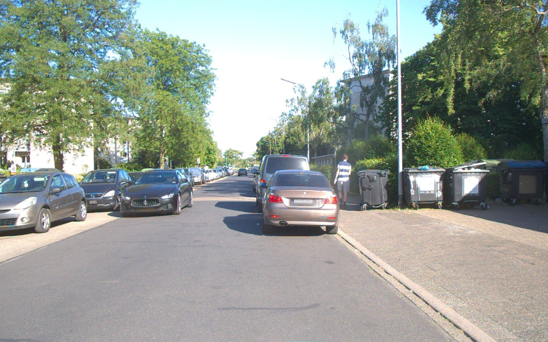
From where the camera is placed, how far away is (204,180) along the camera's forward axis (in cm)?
4738

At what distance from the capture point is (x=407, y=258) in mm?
7936

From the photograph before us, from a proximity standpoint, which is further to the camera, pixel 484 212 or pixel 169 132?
pixel 169 132

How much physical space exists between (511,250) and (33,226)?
1045cm

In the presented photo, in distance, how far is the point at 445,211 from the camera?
47.5 ft

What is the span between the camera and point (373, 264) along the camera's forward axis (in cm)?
764

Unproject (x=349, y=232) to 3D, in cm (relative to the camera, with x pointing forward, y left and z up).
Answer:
(1115, -180, -140)

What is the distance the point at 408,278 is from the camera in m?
6.66

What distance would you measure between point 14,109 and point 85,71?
5.91 meters

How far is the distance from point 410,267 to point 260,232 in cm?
457

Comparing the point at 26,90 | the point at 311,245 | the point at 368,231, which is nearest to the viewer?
the point at 311,245

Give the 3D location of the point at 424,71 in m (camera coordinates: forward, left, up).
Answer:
(48.11, -15.44, 9.76)

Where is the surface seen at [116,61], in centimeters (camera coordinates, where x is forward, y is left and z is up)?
(3333, 1115, 737)

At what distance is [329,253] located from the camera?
28.0 feet

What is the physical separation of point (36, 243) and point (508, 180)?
14.5 m

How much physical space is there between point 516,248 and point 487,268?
1790mm

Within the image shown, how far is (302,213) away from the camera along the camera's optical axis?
403 inches

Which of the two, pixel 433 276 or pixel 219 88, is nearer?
pixel 433 276

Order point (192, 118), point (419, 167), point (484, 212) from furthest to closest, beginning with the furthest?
point (192, 118) → point (419, 167) → point (484, 212)

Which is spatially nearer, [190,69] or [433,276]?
[433,276]

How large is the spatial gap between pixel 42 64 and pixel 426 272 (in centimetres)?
2807

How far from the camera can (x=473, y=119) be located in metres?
45.4

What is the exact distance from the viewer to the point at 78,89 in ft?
93.8
